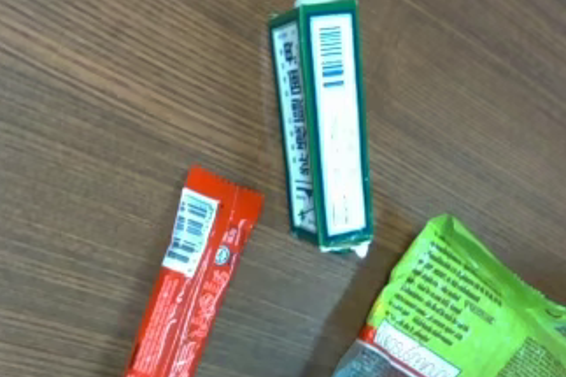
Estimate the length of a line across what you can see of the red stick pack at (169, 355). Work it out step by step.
Real size ≈ 2.7 cm
Edges: (135, 343), (195, 365)
Size in the image = √((195 − 135)² + (365 − 343)²) = 64 px
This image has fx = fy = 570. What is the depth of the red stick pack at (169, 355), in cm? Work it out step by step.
Depth = focal length × real size ÷ size in the image = 570 × 2.7 ÷ 64 = 24.0 cm
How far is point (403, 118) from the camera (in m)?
0.27
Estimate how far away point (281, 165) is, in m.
0.25
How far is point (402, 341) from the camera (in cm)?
26.7
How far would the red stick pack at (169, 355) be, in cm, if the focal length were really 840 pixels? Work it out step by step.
Depth = focal length × real size ÷ size in the image = 840 × 2.7 ÷ 64 = 35.4 cm
